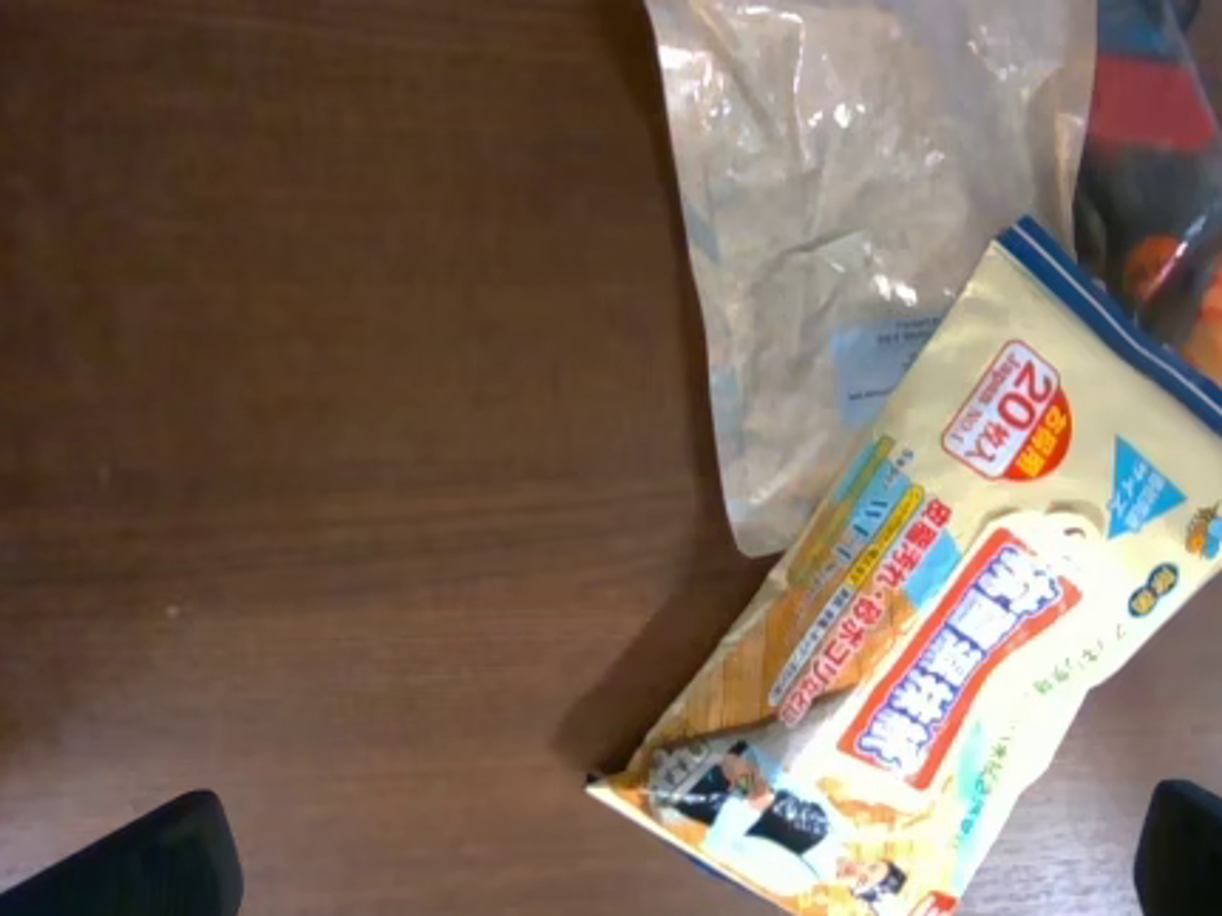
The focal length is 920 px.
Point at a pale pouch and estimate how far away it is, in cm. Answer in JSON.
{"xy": [877, 117], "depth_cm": 28.6}
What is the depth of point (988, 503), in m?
0.27
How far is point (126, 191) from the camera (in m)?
0.28
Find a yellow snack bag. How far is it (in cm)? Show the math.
Position in the image: (1061, 483)
Endpoints: (725, 872), (1170, 354)
Span in the image = sqrt((1170 - 725)**2 + (872 - 354)**2) = 683 px
Real span ~ 21.2 cm
Distance = focal length * real span / span in the image = 920 * 21.2 / 683 = 28.6 cm
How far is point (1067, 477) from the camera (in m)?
0.28
